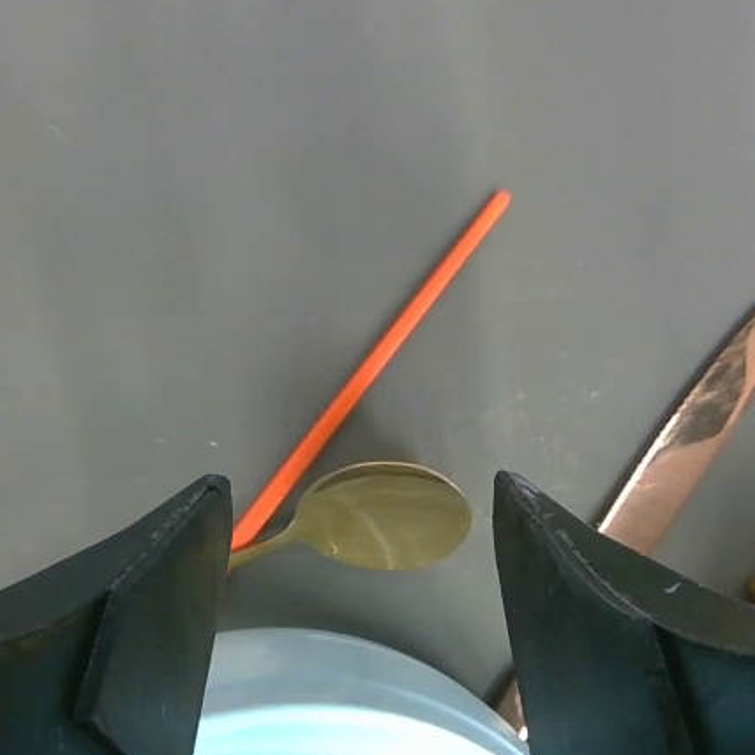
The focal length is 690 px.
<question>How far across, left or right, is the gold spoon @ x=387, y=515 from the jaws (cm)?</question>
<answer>right 0.7</answer>
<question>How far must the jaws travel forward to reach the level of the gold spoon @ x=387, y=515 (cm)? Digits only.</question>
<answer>1.3</answer>
